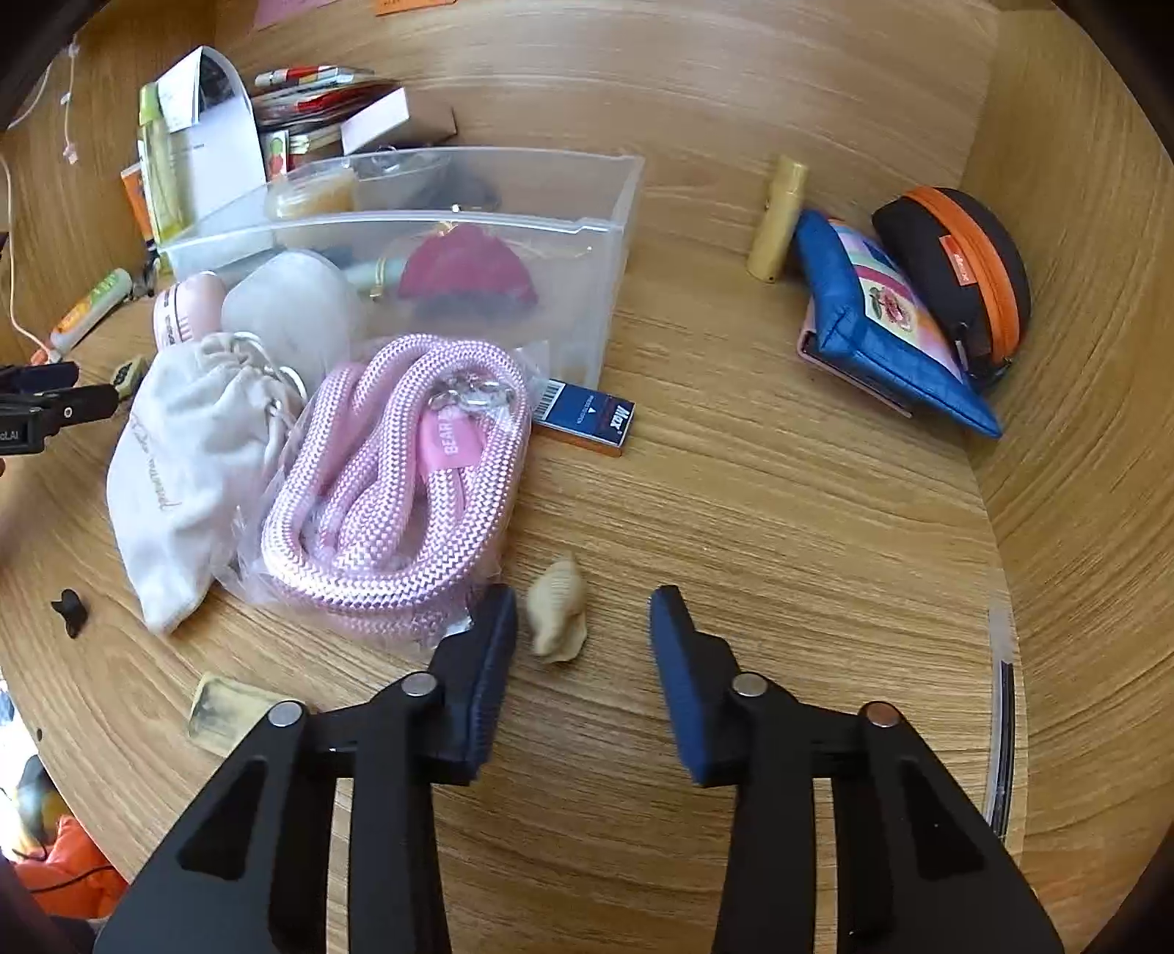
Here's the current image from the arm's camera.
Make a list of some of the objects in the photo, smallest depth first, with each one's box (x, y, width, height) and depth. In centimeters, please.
- pink rope leash: [260, 335, 271, 303]; 11.4 cm
- beige seashell: [526, 554, 61, 109]; 12.4 cm
- clear plastic bin: [164, 148, 479, 239]; 14.1 cm
- blue zipper pouch: [795, 210, 207, 228]; 17.0 cm
- small blue box: [533, 380, 102, 76]; 17.3 cm
- gold tube: [747, 156, 61, 127]; 27.1 cm

